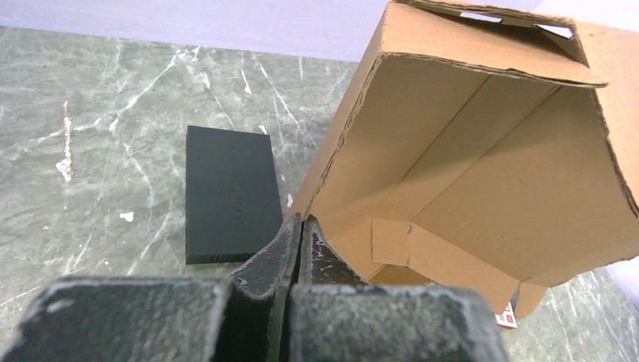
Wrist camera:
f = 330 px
Q1. Give the 3D coordinates of the black rectangle relative to the camera origin, in cm, with the axis convention x right, y up, z backward.
A1. (-8.9, -2.8, -34.3)

